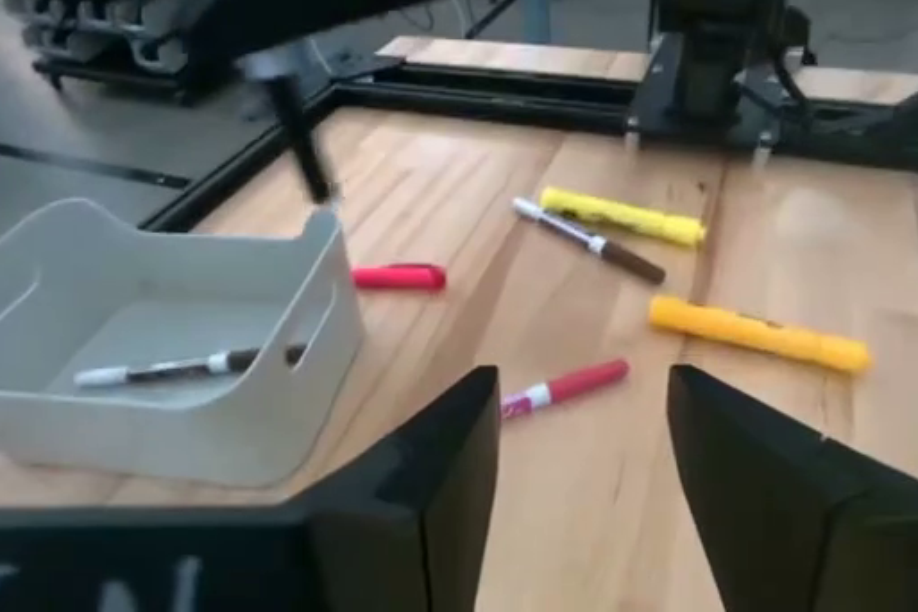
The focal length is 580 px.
<question>how far from the pink marker are the gripper tips right now</question>
<answer>0.211 metres</answer>
